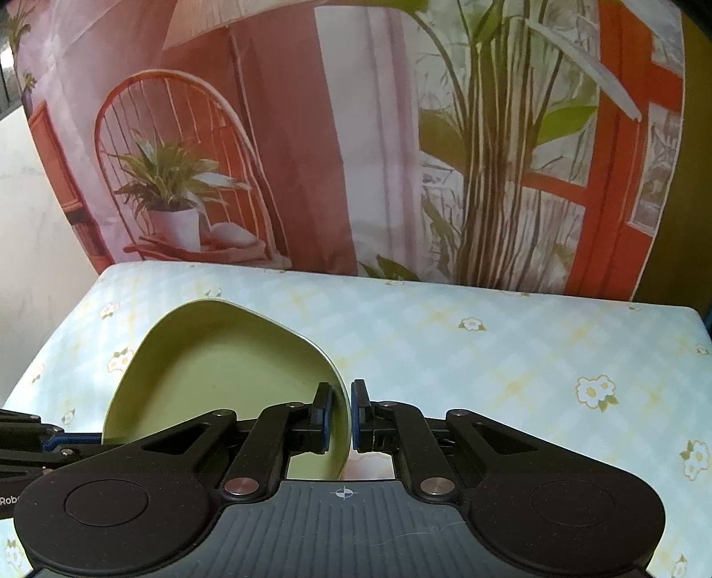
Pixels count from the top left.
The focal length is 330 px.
Operator: Estimate, in the real 3D scene, the distance from the surface at x=123, y=213 to the surface at x=189, y=111.
Robot: 33.5 centimeters.
Operator: Camera distance of the surface at x=123, y=213?
Robot: 57.2 centimeters.
Operator: How far apart, point to point, are the surface at x=571, y=262 and the surface at x=305, y=57?
Robot: 37.2 centimeters.
Operator: closer one? the surface at x=253, y=406 / the surface at x=305, y=57
Robot: The surface at x=253, y=406.
